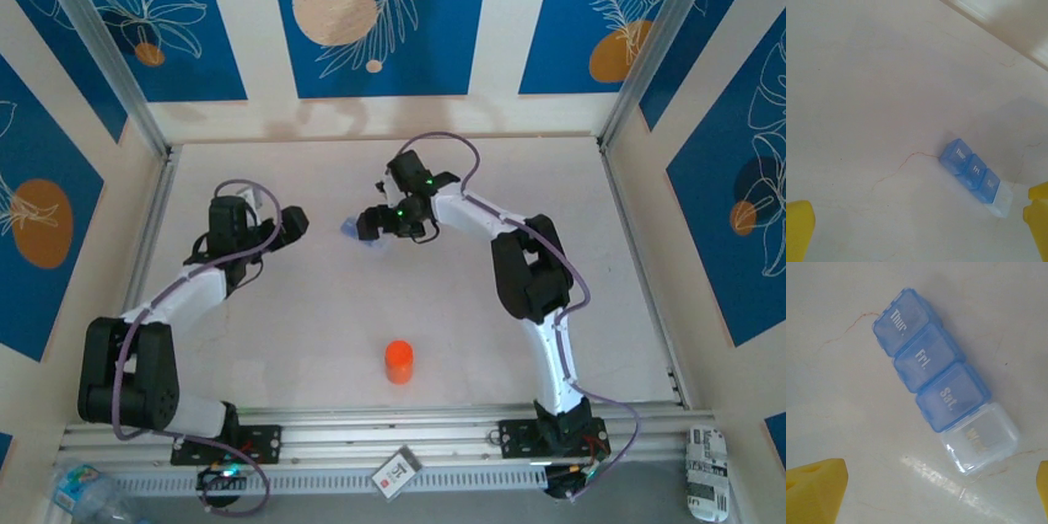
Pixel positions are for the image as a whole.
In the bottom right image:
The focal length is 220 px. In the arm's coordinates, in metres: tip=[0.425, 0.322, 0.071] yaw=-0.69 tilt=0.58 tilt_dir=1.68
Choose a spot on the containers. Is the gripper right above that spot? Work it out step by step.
Containers: at (942, 406)
Where the gripper would land: (965, 448)
Offset right in the picture ≈ -0.014 m
Offset up in the picture ≈ 0.023 m
Picture right, in the arm's axes = (cos(yaw), sin(yaw)) = (cos(-0.69), sin(-0.69)) = (0.771, -0.637)
Picture up, in the arm's axes = (-sin(yaw), cos(yaw)) = (0.637, 0.771)
Move = offset right * picture right + offset up * picture up = -0.014 * (0.771, -0.637) + 0.023 * (0.637, 0.771) = (0.004, 0.027) m
Target = tip + move = (0.425, 0.322) + (0.004, 0.027) = (0.429, 0.349) m
Length of the move = sqrt(0.004^2 + 0.027^2) = 0.027 m
Lined up (within 0.02 m)? 0.027 >= 0.02, so no
